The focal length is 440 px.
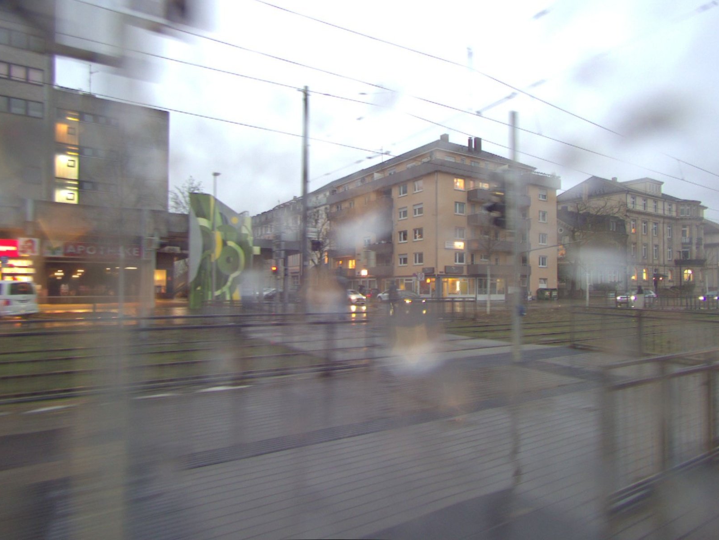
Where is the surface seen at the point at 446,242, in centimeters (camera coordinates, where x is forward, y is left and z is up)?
(5046, -978, 301)

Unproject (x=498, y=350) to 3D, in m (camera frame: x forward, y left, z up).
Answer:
(9.03, -2.79, -1.56)

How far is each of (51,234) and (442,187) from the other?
37780 millimetres

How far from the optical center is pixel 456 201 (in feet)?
170

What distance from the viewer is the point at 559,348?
377 inches

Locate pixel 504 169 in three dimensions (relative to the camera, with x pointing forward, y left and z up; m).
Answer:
(8.29, -2.66, 1.77)

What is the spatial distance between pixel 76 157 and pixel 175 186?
1399cm

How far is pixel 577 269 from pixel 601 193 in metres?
18.0

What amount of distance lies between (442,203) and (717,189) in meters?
44.2

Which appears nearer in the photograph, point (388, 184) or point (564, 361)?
point (564, 361)

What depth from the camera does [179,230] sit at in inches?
1301

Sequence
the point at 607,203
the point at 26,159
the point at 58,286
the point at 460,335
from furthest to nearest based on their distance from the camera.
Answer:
the point at 607,203, the point at 26,159, the point at 58,286, the point at 460,335

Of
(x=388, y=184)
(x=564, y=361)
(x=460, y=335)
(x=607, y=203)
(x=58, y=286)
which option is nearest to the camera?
(x=564, y=361)

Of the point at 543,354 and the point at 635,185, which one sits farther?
the point at 635,185

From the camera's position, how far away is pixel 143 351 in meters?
9.01

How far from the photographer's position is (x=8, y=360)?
7756 millimetres

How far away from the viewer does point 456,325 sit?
1582 cm

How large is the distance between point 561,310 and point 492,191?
18.9 metres

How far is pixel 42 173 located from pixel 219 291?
19.9 metres

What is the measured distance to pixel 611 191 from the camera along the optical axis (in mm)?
73326

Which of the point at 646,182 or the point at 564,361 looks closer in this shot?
the point at 564,361

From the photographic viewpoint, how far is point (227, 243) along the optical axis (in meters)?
33.6

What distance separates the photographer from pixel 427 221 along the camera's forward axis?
5090cm
